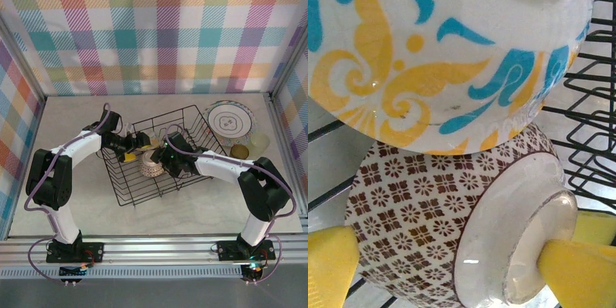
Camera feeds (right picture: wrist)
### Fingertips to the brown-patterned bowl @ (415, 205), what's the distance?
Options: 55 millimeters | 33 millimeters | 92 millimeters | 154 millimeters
33 millimeters

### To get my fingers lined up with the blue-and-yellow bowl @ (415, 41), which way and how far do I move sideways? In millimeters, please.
20 millimeters left

